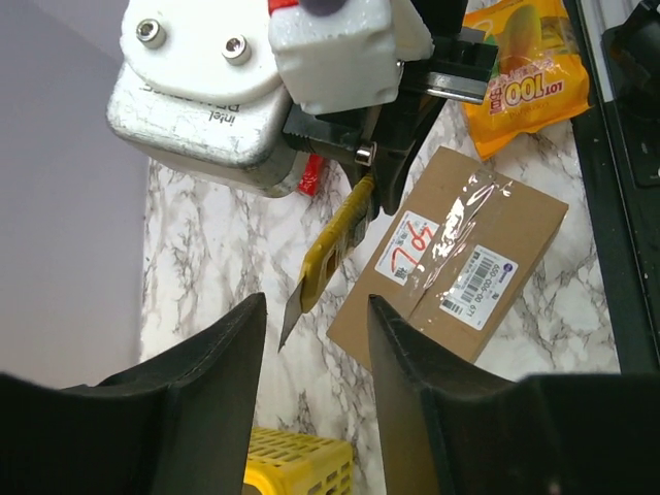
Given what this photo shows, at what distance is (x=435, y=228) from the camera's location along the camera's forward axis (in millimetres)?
432

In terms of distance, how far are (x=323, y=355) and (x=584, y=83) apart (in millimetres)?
450

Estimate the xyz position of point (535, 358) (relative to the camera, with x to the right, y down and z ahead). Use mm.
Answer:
(230, 120, 454)

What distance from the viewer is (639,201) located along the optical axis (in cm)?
44.0

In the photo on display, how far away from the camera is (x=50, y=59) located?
0.639m

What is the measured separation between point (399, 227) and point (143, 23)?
384 millimetres

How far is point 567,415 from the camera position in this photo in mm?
31

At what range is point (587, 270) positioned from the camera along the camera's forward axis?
0.448 metres

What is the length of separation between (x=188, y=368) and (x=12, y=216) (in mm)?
640

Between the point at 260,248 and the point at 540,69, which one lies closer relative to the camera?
the point at 540,69

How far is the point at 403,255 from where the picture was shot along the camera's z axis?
0.442m

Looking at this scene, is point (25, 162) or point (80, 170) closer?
point (25, 162)

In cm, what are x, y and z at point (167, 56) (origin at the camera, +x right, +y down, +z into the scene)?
(-3.6, -4.2, 8.6)

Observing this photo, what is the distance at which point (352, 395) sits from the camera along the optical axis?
53.4cm

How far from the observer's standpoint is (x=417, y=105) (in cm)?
12.8

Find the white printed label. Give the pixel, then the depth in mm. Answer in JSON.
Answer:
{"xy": [481, 284], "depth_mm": 403}

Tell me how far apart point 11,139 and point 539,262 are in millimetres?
729

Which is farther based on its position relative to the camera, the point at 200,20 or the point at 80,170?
the point at 80,170
